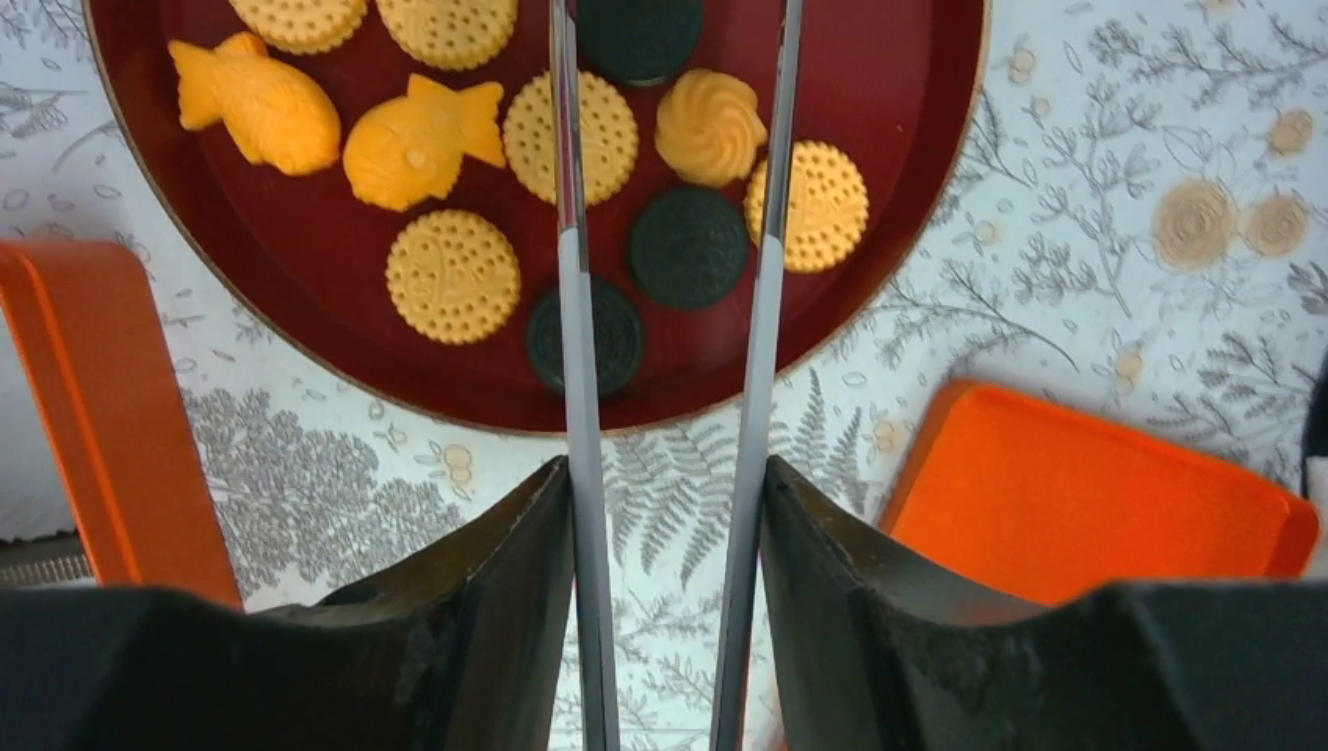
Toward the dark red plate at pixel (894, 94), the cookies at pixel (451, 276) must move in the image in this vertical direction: up.
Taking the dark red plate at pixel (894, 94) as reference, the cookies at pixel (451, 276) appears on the left side in the photo.
